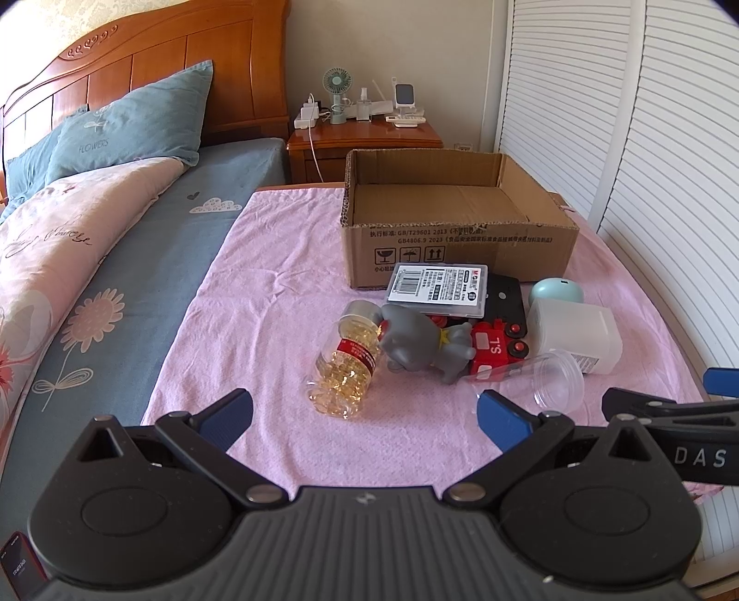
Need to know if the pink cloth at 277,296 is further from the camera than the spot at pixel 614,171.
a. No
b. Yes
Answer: a
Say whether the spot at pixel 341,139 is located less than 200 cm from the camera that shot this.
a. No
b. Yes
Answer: b
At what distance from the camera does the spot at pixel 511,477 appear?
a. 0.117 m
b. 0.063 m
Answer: b
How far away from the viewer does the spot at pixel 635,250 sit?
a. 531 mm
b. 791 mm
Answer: a
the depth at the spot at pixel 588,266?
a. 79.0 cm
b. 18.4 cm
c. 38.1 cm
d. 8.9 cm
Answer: c
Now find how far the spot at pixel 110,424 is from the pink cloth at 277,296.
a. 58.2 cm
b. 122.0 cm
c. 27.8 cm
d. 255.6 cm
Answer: c
